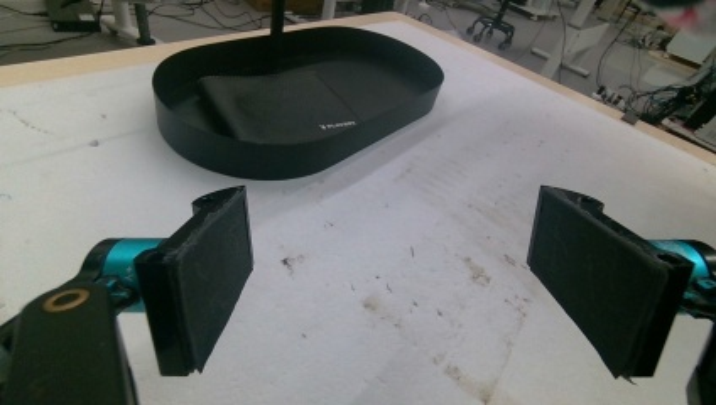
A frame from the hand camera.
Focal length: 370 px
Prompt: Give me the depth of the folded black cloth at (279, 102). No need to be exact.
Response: 29 centimetres

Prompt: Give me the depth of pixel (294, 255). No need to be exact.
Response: 21 centimetres

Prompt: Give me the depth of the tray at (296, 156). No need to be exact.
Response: 24 centimetres

